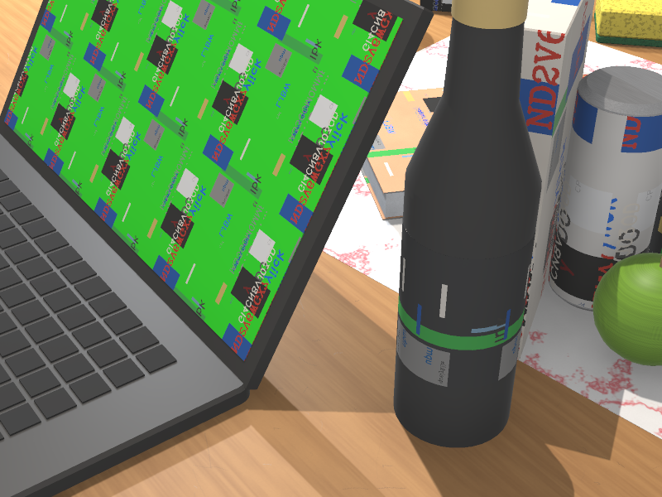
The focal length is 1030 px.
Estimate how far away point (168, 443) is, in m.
0.512
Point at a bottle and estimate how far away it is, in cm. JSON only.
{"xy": [467, 237], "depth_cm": 43.8}
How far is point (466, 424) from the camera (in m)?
0.502
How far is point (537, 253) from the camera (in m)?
0.533
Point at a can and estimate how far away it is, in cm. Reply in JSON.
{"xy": [607, 180], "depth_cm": 54.4}
